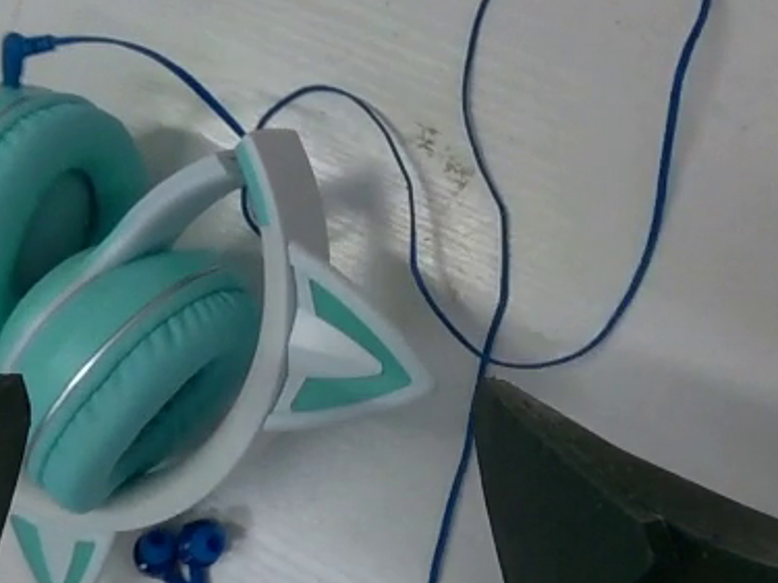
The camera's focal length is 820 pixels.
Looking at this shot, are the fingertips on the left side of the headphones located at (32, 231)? no
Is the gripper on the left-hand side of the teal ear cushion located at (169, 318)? no
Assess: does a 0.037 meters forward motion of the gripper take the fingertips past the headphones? no
